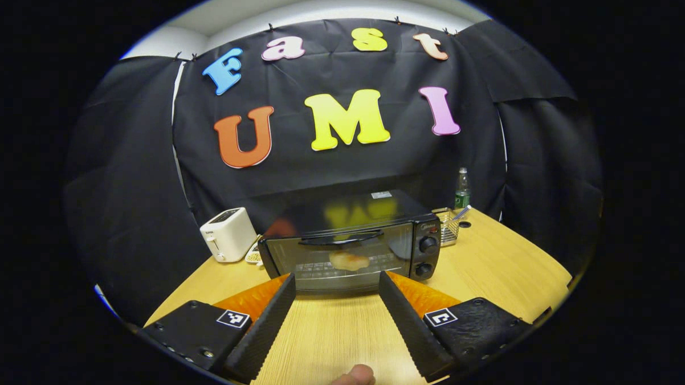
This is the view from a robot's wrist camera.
Tell me the distance between point [464, 166] and point [199, 161]. Answer in cm. Digits only.
Answer: 124.5
Verify: point [350, 218] has smaller depth from the camera than point [464, 166].
Answer: Yes
what depth is point [423, 136] at
Answer in cm. Digits only.
Answer: 66.9
Based on this photo, what's the distance between point [207, 219] and point [350, 218] (cm)? Digits only.
Answer: 81.6
By how much does the camera's distance to point [207, 219] exceed its distance to point [440, 98] (cm)? Digits only.
Answer: 10.7
Let me know the depth of point [255, 195]. Answer in cm. Digits only.
Answer: 72.5
